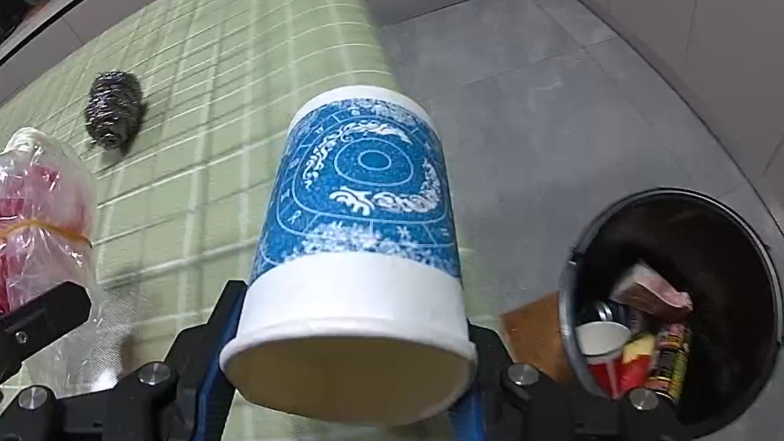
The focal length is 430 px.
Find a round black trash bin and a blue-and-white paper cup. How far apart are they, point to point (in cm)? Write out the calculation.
Round black trash bin: at (688, 236), depth ≈ 34.1 cm
Blue-and-white paper cup: at (351, 327), depth ≈ 7.0 cm
Gap in the image plane ≈ 37.9 cm
Depth gap = 34.1 − 7.0 = 27.1 cm
Straight-line distance = √(gap in the image plane² + depth gap²) = √(37.9² + 27.1²) = 46.6 cm
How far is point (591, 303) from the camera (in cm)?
40.2
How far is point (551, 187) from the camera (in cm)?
112.2
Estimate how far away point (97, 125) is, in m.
0.301
